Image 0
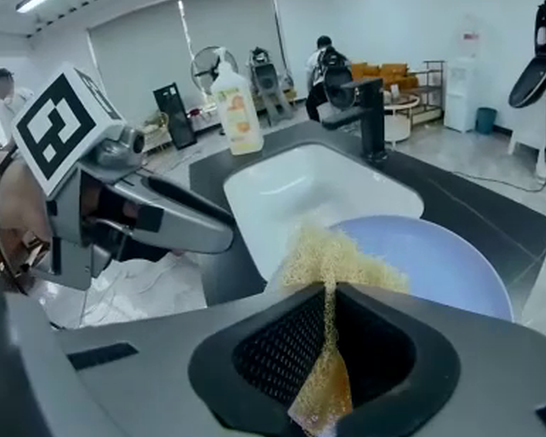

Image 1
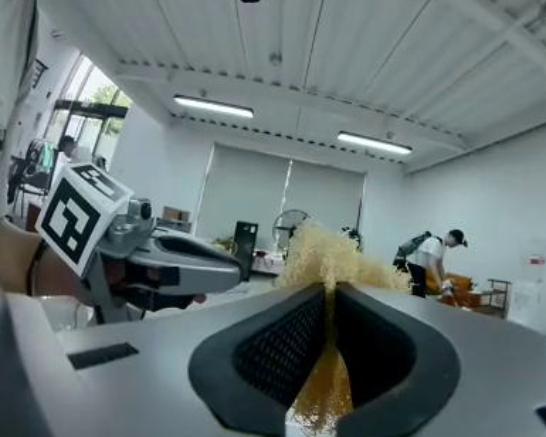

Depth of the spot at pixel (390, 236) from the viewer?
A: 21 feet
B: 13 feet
B
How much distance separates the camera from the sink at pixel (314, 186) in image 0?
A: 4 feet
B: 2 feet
B
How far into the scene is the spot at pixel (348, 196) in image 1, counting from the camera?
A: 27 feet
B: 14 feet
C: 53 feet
B
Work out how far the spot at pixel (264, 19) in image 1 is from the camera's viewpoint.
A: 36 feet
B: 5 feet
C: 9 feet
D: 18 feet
B
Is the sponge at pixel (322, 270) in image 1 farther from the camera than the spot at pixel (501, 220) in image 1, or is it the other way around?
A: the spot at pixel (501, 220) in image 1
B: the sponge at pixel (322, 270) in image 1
A
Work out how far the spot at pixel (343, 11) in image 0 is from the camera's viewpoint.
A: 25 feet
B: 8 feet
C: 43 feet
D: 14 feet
B
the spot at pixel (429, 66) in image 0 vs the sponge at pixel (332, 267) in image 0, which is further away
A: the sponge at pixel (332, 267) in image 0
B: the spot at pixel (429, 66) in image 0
B
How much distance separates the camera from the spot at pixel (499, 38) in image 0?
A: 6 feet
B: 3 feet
B
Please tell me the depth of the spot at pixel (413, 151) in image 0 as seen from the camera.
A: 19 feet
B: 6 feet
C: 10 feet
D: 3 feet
B
